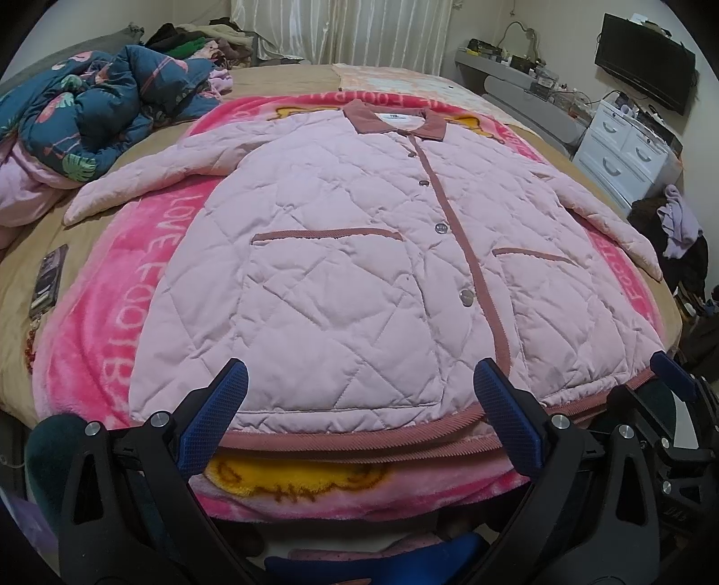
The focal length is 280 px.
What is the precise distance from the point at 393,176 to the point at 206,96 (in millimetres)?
786

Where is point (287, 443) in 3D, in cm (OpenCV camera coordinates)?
(-4.4, 9.6, 14.7)

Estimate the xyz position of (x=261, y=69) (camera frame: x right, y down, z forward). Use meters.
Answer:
(-0.556, -1.236, 1.144)

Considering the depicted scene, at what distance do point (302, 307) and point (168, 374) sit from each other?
0.369 feet

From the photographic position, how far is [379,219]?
0.877 ft

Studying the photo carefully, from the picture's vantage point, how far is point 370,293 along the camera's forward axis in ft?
0.67

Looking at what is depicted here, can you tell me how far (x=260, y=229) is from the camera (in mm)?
243

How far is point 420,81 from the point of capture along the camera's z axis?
110.1 centimetres

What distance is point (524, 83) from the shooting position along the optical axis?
151.5 cm

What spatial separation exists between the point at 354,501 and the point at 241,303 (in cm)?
17.8

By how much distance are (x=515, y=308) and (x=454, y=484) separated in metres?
0.16

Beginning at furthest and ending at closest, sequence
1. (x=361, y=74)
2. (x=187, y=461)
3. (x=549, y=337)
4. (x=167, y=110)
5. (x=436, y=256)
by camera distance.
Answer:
(x=361, y=74), (x=167, y=110), (x=436, y=256), (x=549, y=337), (x=187, y=461)

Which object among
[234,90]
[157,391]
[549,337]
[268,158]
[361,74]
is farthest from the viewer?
[361,74]

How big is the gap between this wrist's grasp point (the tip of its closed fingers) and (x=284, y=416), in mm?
67

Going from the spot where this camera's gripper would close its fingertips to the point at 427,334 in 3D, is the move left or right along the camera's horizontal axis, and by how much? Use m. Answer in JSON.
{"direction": "right", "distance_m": 0.048}

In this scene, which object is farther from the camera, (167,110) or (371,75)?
(371,75)

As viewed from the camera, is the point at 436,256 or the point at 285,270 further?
the point at 436,256

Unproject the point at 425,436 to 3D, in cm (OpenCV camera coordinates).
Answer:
(4.2, 9.6, 15.6)

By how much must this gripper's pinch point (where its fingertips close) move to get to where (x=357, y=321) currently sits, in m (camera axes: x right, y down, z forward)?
(-0.001, -0.012, 0.057)

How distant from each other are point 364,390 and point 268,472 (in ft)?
0.34

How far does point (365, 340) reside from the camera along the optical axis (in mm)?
179

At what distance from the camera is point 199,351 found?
0.17 metres

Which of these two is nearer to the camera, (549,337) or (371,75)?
(549,337)

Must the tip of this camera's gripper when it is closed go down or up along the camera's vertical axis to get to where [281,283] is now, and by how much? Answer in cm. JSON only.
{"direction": "up", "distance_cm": 3.7}

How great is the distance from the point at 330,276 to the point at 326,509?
19.0cm

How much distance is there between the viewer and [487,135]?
604 millimetres

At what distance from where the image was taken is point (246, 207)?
26.9 centimetres
